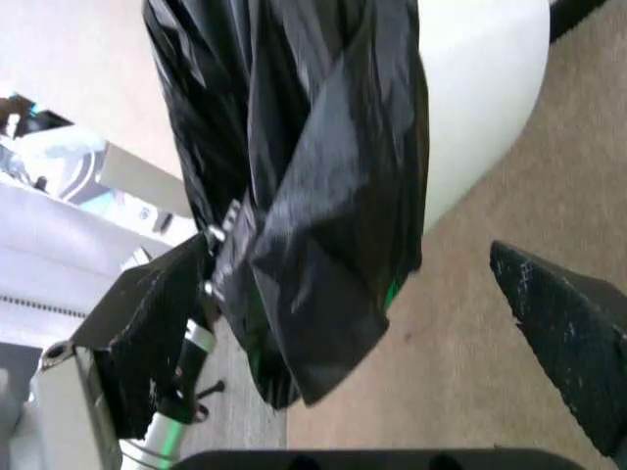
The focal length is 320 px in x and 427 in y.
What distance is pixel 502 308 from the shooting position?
488mm

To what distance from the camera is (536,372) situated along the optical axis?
1.424ft
